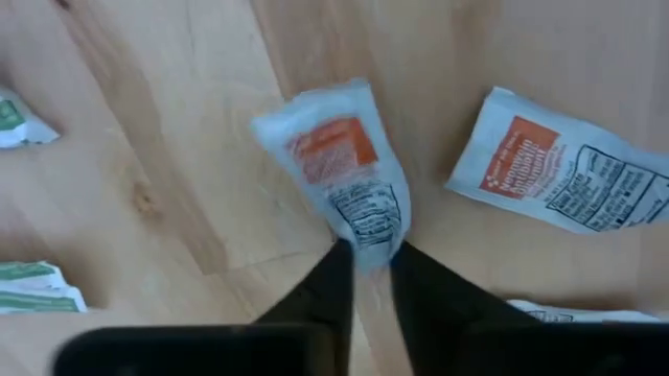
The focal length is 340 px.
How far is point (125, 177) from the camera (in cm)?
9.4
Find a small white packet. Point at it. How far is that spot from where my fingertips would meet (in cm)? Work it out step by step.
Where the fingertips would meet: pixel (368, 250), depth ~ 11.0 cm
Small white packet: pixel (549, 167), depth ~ 9.1 cm
Forward = object depth - fingertip depth = 9.1 - 11.0 = -1.9 cm
Right of the fingertips ~ 4.7 cm
Down from the fingertips ~ -2.6 cm
Total distance = sqrt(forward**2 + right**2 + down**2) = sqrt((-1.9)**2 + 4.7**2 + (-2.6)**2) = 5.7 cm
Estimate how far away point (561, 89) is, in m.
0.08
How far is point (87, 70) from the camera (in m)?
0.08
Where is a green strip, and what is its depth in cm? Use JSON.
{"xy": [24, 301], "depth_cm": 10.7}
